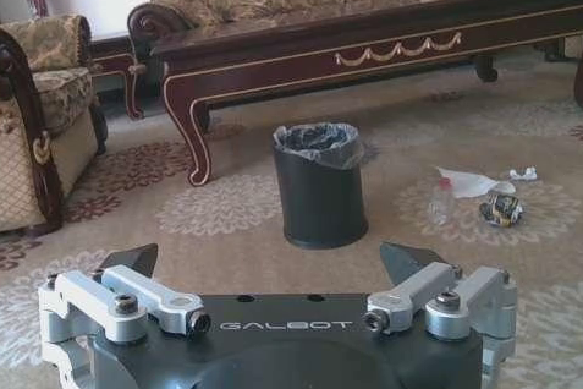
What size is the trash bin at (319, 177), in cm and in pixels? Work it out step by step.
Physical size ≈ 33.3 cm
Opposite edges: (316, 124), (325, 247)
Apparent size = √((325 − 316)² + (247 − 124)²) = 123 px
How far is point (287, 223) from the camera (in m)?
1.257
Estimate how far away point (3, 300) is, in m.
1.216
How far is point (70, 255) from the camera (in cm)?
139.6
